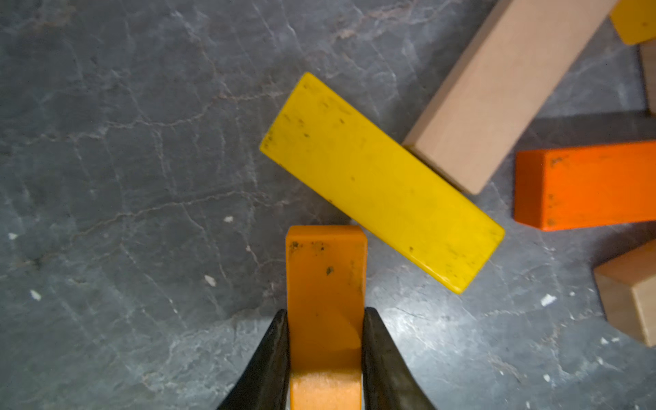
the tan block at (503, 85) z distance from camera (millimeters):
78
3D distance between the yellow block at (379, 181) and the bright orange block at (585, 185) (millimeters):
77
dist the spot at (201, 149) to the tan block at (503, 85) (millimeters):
112
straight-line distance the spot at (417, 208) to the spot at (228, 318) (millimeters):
90
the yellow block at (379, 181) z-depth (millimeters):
81
